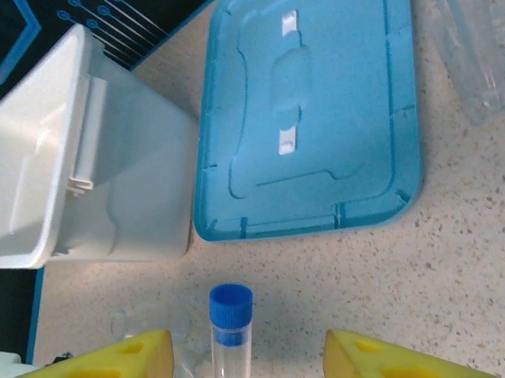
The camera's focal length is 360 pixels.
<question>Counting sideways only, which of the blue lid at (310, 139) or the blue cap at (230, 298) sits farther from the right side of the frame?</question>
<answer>the blue cap</answer>
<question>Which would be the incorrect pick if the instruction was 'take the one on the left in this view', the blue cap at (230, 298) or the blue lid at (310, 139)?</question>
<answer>the blue lid</answer>
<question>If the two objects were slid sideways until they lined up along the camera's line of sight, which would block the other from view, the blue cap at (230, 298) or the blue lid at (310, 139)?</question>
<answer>the blue cap</answer>
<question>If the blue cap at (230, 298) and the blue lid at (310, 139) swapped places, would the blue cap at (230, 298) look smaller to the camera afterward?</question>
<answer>yes</answer>
